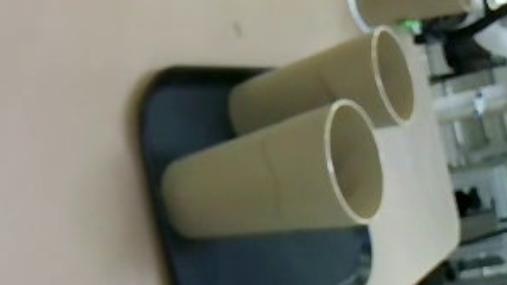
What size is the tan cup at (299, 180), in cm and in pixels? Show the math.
Real size: about 16.7 cm
Endpoints: (174, 227), (378, 152)
Size in the image = sqrt((378 - 174)^2 + (227 - 152)^2) = 217 px
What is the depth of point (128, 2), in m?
0.477
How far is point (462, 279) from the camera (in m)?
2.725
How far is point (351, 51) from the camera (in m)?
0.512
